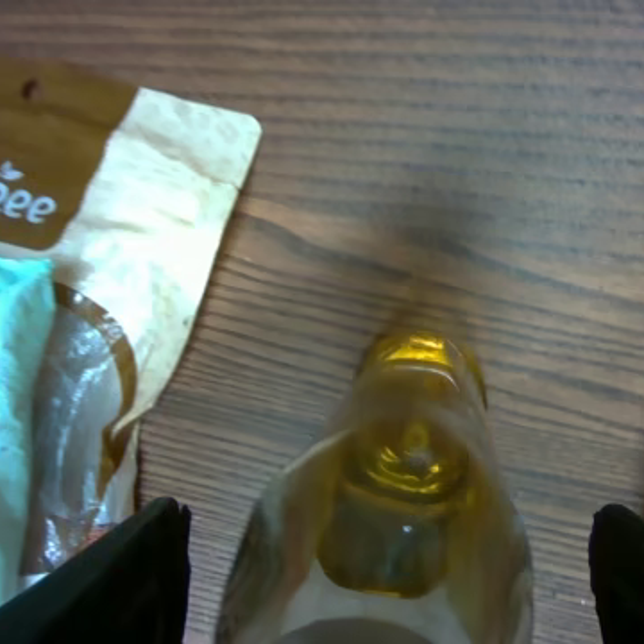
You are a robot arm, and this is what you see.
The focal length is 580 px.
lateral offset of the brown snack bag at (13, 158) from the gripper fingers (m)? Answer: 0.127 metres to the left, approximately.
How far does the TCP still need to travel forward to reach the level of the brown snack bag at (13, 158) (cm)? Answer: About 11.7 centimetres, forward only.
